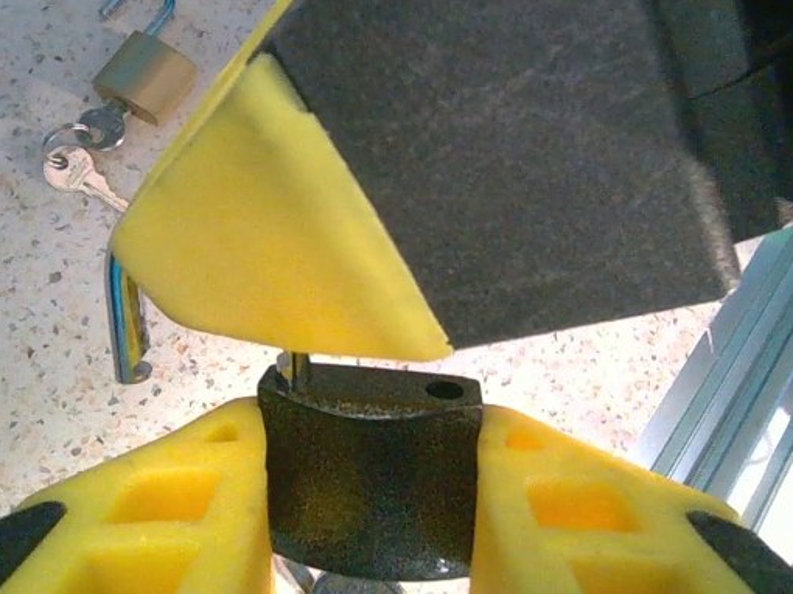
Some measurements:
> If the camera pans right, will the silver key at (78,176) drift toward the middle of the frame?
no
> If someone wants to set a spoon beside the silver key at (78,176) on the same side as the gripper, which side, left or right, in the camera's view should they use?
right
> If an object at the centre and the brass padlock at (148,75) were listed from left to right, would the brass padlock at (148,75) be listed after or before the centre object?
before
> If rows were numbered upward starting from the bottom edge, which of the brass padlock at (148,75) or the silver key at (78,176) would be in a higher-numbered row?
the brass padlock
